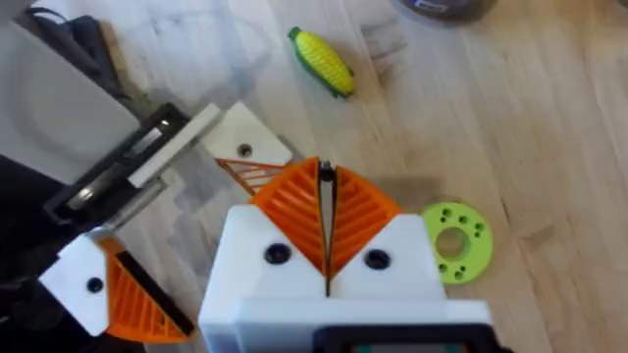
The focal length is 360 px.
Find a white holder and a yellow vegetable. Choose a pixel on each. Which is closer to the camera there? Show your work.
White holder: at (245, 137), depth ≈ 25.3 cm
Yellow vegetable: at (322, 60), depth ≈ 39.6 cm
Comparison: 25.3 < 39.6
Answer: white holder
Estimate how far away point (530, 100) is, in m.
0.422
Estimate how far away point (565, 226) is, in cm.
41.5
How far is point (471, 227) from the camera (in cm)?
39.7
